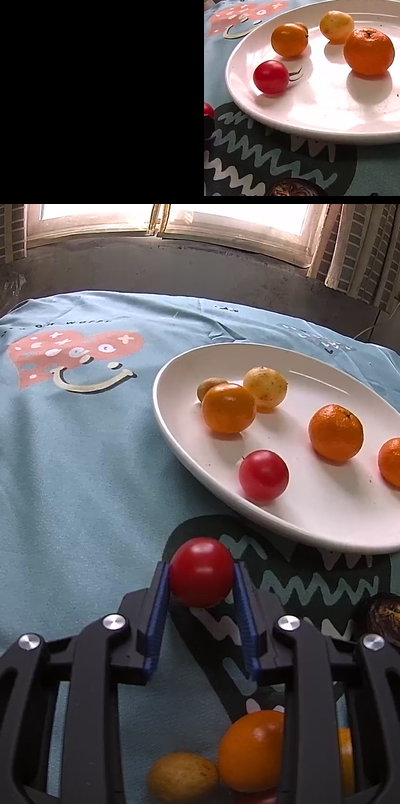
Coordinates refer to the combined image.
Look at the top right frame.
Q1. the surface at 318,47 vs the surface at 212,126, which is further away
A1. the surface at 318,47

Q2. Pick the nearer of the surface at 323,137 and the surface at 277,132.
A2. the surface at 323,137

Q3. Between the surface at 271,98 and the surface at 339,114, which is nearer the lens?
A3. the surface at 339,114

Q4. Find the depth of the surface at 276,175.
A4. 14.3 centimetres

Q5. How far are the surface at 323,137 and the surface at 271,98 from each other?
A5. 8.8 centimetres

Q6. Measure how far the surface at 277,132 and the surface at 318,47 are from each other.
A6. 12.3 centimetres

